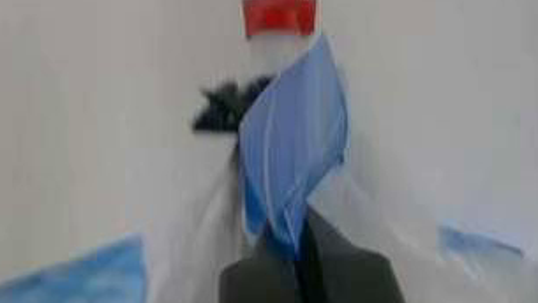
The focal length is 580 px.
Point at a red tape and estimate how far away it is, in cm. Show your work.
Position in the image: (277, 9)
Edge pixels: (242, 10), (317, 6)
Apparent span = sqrt((317 - 242)**2 + (10 - 6)**2) = 75 px
Real span ~ 6.1 cm
Distance from the camera = focal length * real span / apparent span = 580 * 6.1 / 75 = 47.2 cm
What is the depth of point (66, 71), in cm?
53.6
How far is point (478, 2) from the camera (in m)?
0.38
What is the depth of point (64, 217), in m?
0.54
